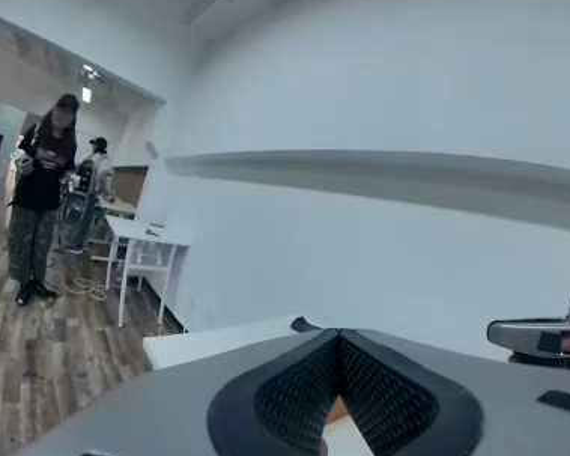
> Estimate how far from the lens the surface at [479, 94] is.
That's 54.6 cm.
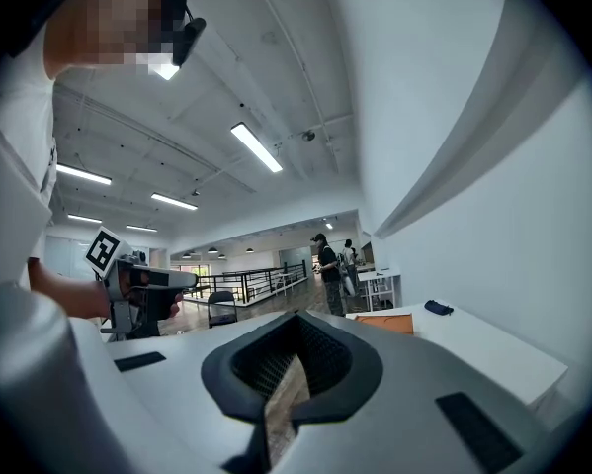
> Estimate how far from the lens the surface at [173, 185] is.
That's 348.2 cm.
